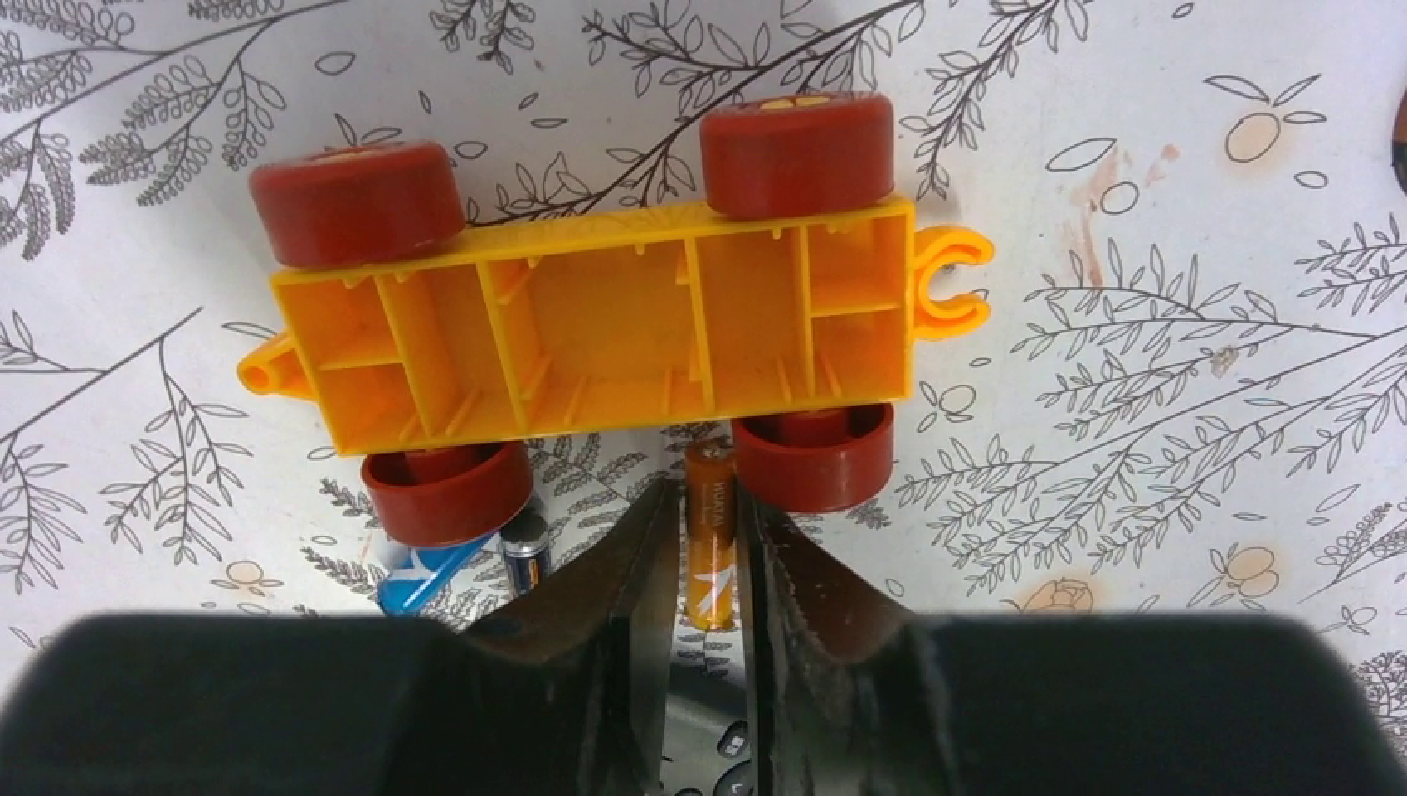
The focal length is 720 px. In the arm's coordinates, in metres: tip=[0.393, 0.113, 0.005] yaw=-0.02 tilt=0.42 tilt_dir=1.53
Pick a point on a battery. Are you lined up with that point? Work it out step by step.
Battery: pixel (710, 476)
Going straight down, the gripper lands at: (706, 494)
Gap right in the picture ≈ 0.001 m
Gap up in the picture ≈ 0.008 m
Picture right, in the arm's axes = (cos(yaw), sin(yaw)) = (cos(-0.02), sin(-0.02)) = (1.000, -0.020)
Picture up, in the arm's axes = (-sin(yaw), cos(yaw)) = (0.020, 1.000)
Move = gap right × picture right + gap up × picture up = 0.001 × (1.000, -0.020) + 0.008 × (0.020, 1.000) = (0.001, 0.008) m
Target = tip + move = (0.393, 0.113) + (0.001, 0.008) = (0.394, 0.121) m
Length of the move = √(0.001² + 0.008²) = 0.008 m
Lined up (within 0.02 m)? 0.008 < 0.02, so yes
